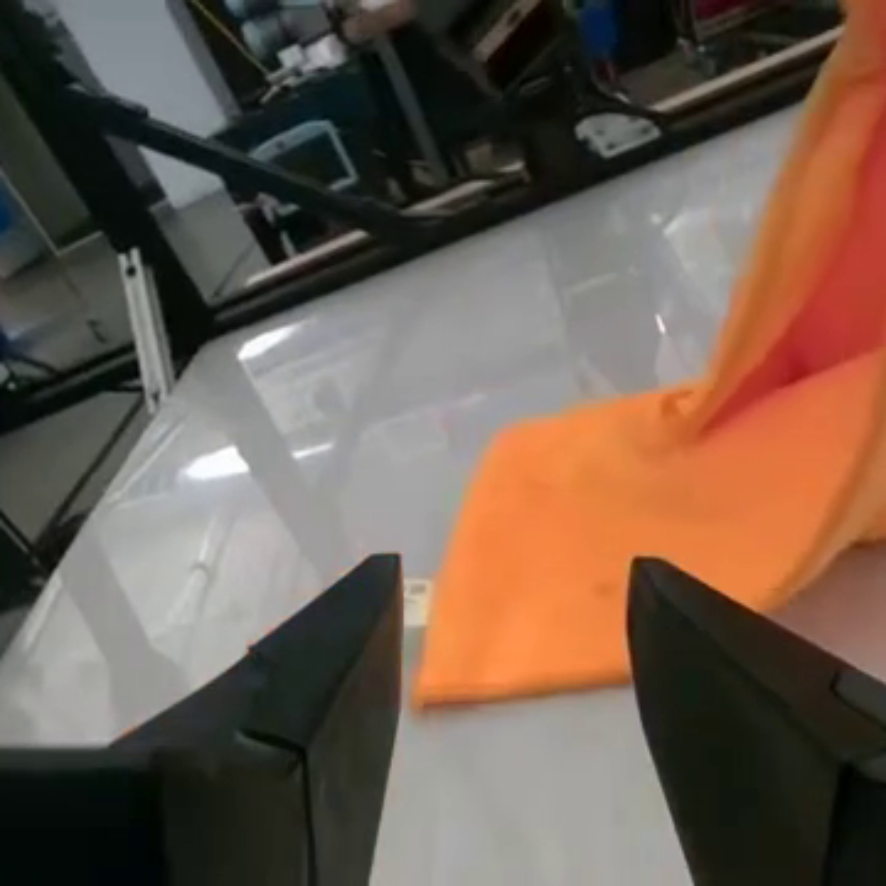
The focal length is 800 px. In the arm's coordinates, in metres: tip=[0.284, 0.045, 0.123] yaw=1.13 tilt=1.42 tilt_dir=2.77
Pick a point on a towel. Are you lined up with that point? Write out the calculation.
Towel: at (505, 650)
Where the gripper would land, going straight down: below the picture
Error right in the picture ≈ -0.048 m
Error up in the picture ≈ 0.125 m
Picture right, in the arm's axes = (cos(yaw), sin(yaw)) = (cos(1.13), sin(1.13)) = (0.427, 0.904)
Picture up, in the arm's axes = (-sin(yaw), cos(yaw)) = (-0.904, 0.427)
Move = error right × picture right + error up × picture up = -0.048 × (0.427, 0.904) + 0.125 × (-0.904, 0.427) = (-0.133, 0.010) m
New position = tip + move = (0.284, 0.045) + (-0.133, 0.010) = (0.151, 0.055) m
Distance to move = √((-0.133)² + 0.010²) = 0.133 m
Lined up (within 0.02 m)? 0.133 ≥ 0.02, so no
